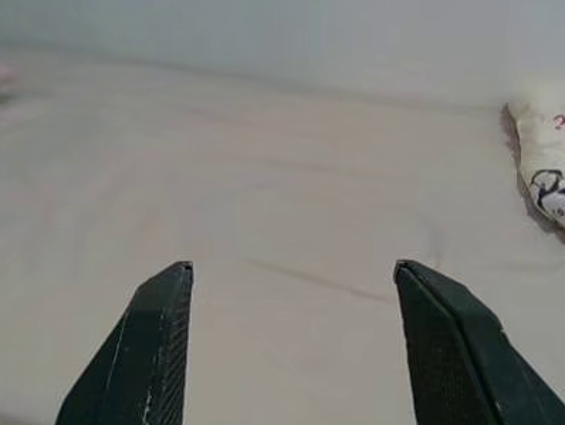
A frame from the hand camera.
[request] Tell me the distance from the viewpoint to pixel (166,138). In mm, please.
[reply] about 931 mm
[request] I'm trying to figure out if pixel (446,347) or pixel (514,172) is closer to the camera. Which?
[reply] pixel (446,347)
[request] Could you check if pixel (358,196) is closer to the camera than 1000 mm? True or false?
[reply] true
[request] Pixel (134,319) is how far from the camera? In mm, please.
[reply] about 85 mm
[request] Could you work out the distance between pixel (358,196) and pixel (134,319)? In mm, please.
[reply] about 767 mm
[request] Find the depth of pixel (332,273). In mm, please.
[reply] about 693 mm
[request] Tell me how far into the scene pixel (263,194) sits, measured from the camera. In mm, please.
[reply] about 827 mm
